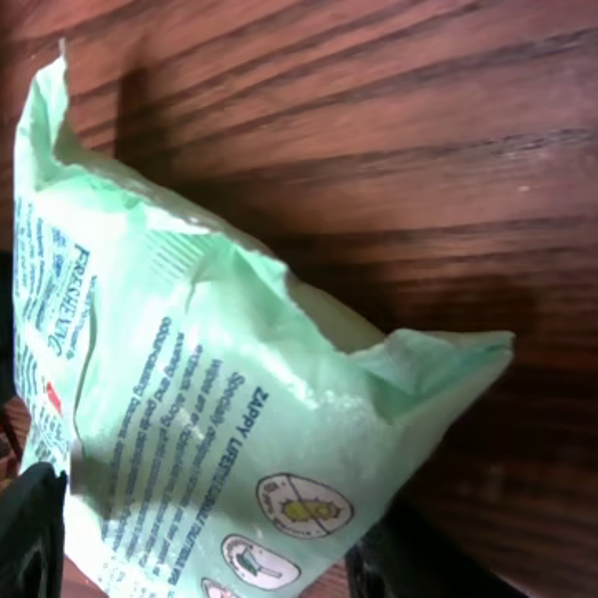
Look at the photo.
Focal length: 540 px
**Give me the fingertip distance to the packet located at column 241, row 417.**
3.3 cm

